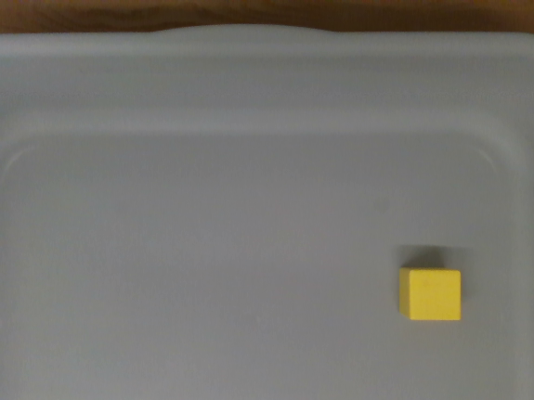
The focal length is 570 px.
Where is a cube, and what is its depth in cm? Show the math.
Location: (431, 294)
Opposite edges: (398, 294), (461, 294)
Apparent size = 461 - 398 = 63 px
Real size ≈ 5.5 cm
Depth = focal length · real size / apparent size = 570 · 5.5 / 63 = 49.8 cm
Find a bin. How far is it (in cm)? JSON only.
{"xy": [264, 83], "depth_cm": 53.4}
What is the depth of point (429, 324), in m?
0.532
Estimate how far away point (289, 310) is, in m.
0.530
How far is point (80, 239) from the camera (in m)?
0.529
